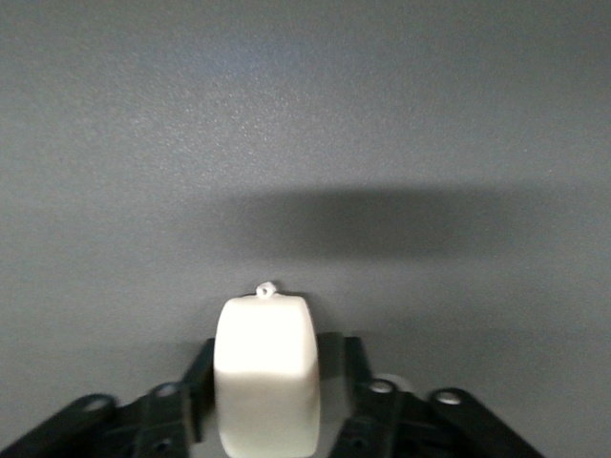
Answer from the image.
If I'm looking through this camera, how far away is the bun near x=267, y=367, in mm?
About 124 mm
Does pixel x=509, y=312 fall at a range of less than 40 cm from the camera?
Yes
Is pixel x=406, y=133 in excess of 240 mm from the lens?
No
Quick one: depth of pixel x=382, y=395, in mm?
About 112 mm
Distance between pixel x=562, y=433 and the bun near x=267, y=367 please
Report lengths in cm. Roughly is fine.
About 14 cm
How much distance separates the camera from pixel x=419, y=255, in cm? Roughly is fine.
About 15 cm
